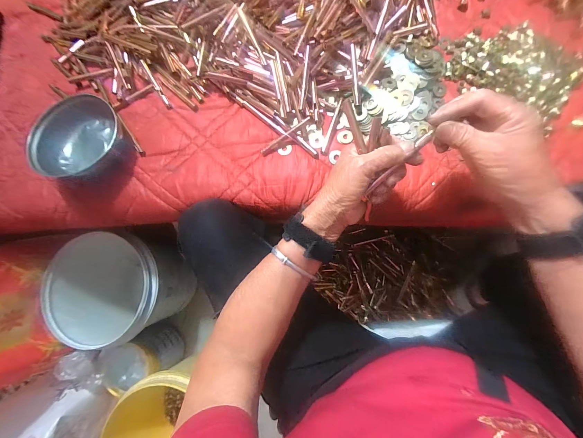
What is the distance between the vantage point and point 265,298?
0.285 metres

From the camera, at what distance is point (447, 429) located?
8.57 inches

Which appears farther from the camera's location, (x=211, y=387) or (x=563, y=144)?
(x=563, y=144)

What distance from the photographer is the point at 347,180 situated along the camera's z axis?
0.267m

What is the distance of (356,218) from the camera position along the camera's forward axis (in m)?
0.301

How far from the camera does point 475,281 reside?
643 mm

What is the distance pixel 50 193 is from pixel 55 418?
58.5 cm

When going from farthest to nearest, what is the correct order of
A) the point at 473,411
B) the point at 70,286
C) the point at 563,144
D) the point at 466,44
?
the point at 70,286
the point at 466,44
the point at 563,144
the point at 473,411

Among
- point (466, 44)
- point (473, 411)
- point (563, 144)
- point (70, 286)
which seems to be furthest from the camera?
point (70, 286)

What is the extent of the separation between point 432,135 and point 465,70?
208 mm

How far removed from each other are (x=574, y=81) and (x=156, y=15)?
0.653 m

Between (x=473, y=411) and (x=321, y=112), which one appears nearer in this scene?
(x=473, y=411)

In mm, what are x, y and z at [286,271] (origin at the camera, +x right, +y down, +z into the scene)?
(-5, 59, 287)

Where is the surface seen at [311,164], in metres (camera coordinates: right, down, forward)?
(0.029, -0.083, 0.382)

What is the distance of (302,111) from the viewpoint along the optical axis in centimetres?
37.8

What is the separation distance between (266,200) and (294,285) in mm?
145

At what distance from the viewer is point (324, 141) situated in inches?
15.17

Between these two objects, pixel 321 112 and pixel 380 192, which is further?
pixel 321 112

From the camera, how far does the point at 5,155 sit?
44.0 cm

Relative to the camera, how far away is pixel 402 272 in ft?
2.078

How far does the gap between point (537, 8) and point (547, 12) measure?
0.016m

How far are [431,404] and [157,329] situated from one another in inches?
28.38

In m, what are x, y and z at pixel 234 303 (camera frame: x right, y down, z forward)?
(-0.066, 0.098, 0.293)
